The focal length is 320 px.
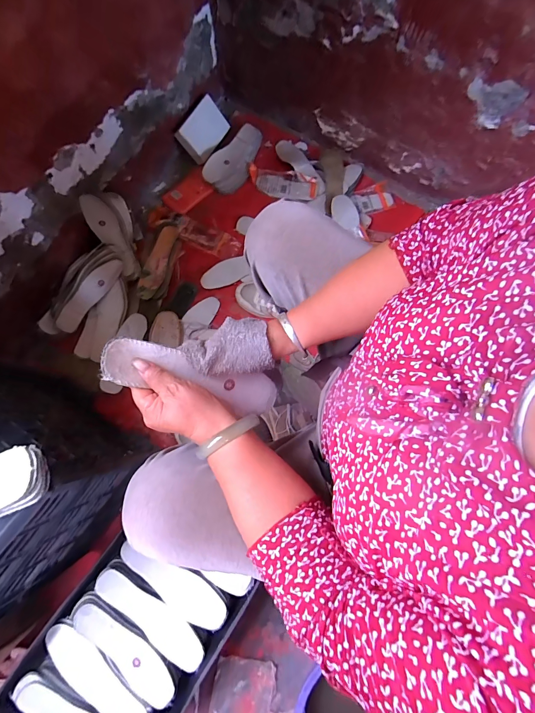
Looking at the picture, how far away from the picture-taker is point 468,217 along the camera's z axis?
30.0cm

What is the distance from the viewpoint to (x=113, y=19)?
2.067 ft

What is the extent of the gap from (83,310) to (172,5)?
2.427 feet

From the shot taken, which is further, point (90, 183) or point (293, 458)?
point (90, 183)

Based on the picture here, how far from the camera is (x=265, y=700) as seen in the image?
70.3cm

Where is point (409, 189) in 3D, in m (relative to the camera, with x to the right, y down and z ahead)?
(0.428, -0.502, 0.964)

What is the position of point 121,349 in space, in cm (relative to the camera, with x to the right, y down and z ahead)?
(-15.4, -0.8, 33.7)

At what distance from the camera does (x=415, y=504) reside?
8.99 inches

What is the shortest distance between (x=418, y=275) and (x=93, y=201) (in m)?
0.767

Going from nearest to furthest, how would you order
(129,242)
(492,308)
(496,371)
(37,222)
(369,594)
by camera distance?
(496,371), (492,308), (369,594), (37,222), (129,242)

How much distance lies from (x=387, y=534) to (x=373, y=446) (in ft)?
0.217

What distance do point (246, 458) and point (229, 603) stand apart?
45.2 cm

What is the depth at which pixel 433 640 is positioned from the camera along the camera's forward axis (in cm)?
20.0

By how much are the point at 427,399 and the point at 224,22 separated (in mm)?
1114

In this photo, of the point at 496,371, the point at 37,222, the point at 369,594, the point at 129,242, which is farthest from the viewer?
the point at 129,242

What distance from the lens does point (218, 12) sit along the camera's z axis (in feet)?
2.722

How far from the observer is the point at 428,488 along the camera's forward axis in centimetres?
22.2

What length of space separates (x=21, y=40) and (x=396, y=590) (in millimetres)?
894

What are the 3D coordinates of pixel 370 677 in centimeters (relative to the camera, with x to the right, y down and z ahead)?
(7.3, 22.8, 22.8)

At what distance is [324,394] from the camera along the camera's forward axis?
43.8 centimetres

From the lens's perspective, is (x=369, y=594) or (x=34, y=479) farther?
(x=34, y=479)

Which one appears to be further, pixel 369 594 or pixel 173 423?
pixel 173 423

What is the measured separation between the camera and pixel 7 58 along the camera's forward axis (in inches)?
20.04
